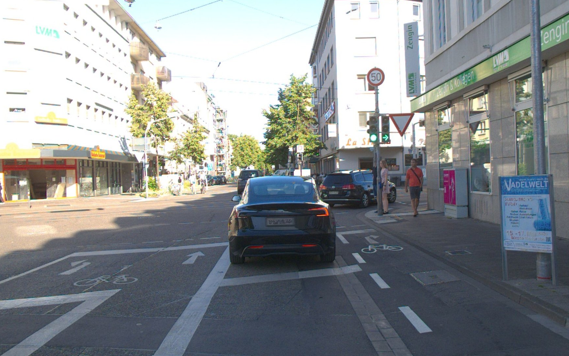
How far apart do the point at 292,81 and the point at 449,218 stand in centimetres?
3625

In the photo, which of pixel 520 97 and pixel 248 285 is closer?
pixel 248 285

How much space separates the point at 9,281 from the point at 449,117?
12118mm

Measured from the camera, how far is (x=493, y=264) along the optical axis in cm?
756

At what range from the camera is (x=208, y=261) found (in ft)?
31.4

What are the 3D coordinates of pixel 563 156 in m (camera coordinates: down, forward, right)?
(-0.38, 9.63, 5.17)

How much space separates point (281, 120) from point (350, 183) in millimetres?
29759

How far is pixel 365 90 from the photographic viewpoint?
46.3m

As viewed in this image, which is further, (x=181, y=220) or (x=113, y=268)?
(x=181, y=220)

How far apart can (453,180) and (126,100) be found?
141ft

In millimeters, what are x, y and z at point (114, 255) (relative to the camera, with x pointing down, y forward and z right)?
(1442, 10468, -3323)

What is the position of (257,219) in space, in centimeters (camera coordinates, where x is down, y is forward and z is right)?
(61, 817, -42)

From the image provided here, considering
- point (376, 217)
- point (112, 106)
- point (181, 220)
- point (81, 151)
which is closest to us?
point (376, 217)

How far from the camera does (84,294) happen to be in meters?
7.25

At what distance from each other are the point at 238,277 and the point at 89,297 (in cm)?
215

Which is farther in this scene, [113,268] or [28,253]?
[28,253]

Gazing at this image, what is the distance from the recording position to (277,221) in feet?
26.6

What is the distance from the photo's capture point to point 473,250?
8866 millimetres

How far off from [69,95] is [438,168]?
93.7 feet

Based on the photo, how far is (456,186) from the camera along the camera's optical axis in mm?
14421

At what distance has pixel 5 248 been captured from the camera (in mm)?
12391

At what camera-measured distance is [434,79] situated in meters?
17.5

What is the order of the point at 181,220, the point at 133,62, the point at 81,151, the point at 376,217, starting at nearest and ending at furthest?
the point at 376,217 < the point at 181,220 < the point at 81,151 < the point at 133,62
